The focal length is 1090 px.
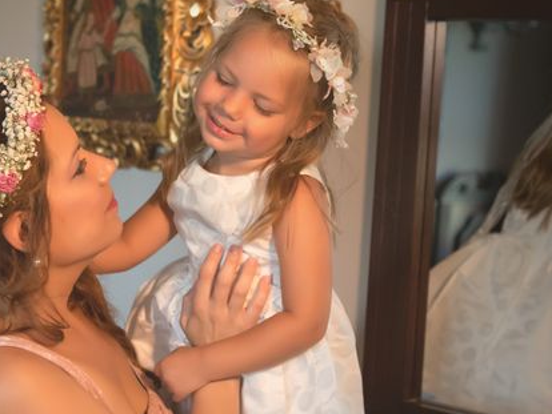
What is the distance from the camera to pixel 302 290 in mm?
1632

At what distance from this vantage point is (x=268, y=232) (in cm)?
169

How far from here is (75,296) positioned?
176cm

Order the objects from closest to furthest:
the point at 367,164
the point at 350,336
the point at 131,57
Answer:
the point at 350,336
the point at 367,164
the point at 131,57

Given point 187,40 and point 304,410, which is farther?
point 187,40

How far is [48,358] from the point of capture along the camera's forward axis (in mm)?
1472

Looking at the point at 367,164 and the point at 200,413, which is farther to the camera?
the point at 367,164

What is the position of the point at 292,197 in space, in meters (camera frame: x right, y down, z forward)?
(0.03, -0.01, 1.66)

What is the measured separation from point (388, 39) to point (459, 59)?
142mm

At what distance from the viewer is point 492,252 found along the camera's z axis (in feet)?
6.45

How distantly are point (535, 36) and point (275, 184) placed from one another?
56 centimetres

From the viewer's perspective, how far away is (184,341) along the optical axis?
1.75m

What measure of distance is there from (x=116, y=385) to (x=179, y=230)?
333mm

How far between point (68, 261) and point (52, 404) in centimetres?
24

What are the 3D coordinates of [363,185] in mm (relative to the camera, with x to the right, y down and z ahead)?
(171, -42, 2130)

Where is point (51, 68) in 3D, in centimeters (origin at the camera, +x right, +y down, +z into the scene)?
(-55, -34, 269)

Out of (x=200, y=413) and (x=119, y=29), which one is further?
(x=119, y=29)

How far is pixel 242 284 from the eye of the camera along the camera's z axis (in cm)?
163

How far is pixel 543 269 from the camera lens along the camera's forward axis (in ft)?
6.27

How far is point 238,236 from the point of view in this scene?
172cm

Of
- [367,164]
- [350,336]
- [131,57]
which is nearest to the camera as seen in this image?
[350,336]

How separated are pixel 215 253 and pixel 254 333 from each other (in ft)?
0.46

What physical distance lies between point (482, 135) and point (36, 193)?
2.80ft
